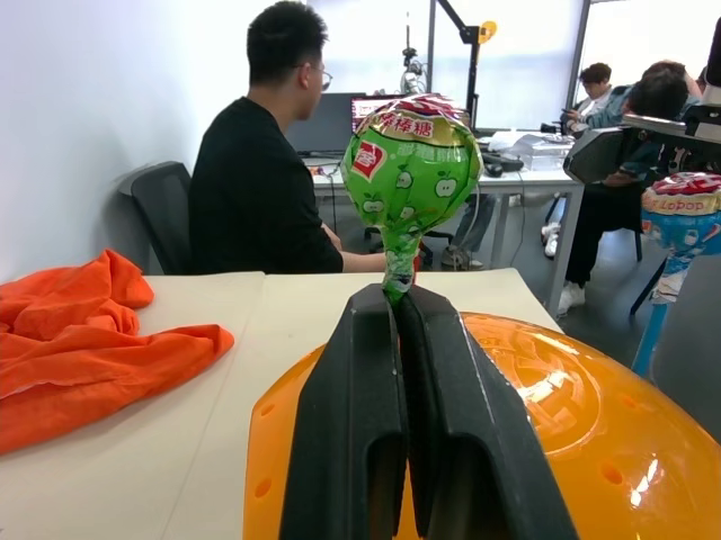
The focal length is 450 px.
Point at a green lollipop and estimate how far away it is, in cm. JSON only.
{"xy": [410, 168], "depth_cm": 9.1}
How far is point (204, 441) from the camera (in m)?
0.404
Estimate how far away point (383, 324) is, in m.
0.080
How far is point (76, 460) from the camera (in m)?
0.375
